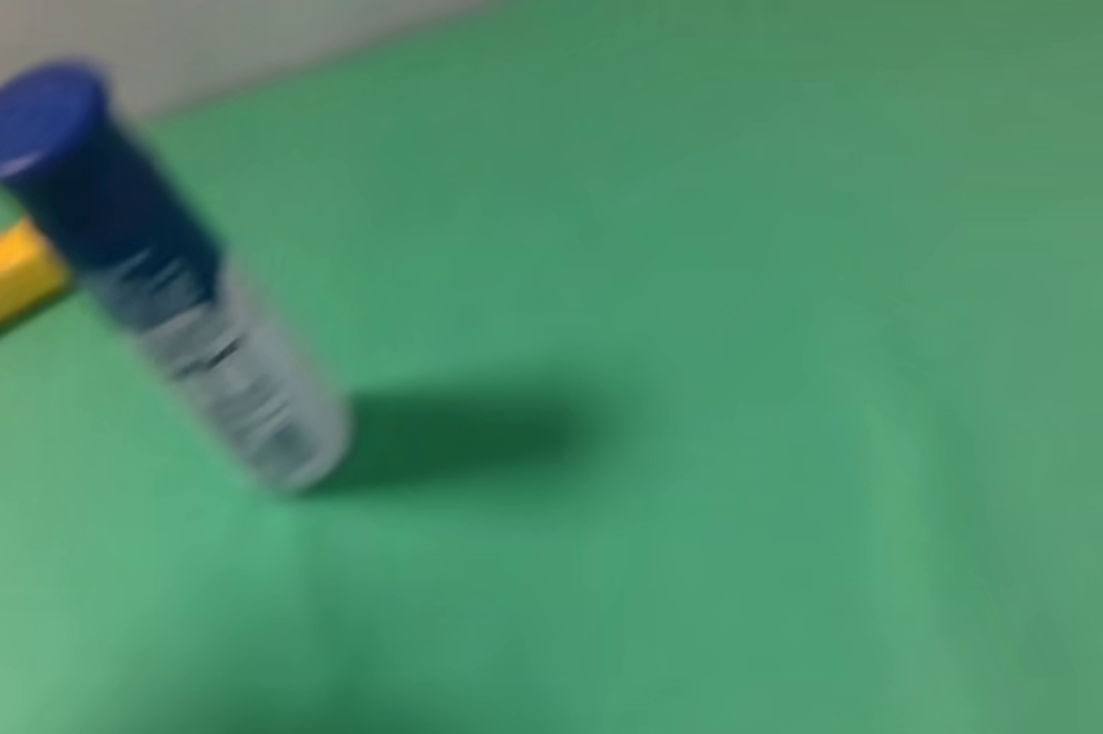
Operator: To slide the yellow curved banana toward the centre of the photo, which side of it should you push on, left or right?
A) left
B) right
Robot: A) left
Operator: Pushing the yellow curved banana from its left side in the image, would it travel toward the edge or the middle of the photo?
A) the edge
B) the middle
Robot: B) the middle
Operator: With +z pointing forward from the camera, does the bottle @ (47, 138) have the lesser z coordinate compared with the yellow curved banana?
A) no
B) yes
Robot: B) yes
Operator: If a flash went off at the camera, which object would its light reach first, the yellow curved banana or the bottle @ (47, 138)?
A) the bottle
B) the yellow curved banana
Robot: A) the bottle
